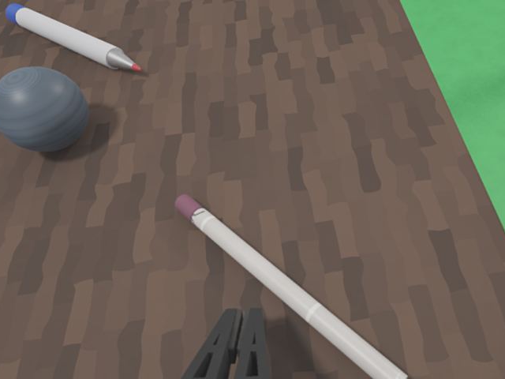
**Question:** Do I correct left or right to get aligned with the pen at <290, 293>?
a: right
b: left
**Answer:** a: right

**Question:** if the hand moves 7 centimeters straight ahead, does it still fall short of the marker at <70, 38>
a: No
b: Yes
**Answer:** b: Yes

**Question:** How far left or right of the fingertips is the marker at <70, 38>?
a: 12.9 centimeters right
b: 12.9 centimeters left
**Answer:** b: 12.9 centimeters left

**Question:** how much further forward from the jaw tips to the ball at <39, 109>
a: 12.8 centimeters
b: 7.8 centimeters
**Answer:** b: 7.8 centimeters

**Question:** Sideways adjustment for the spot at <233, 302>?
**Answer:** 0.8 centimeters left

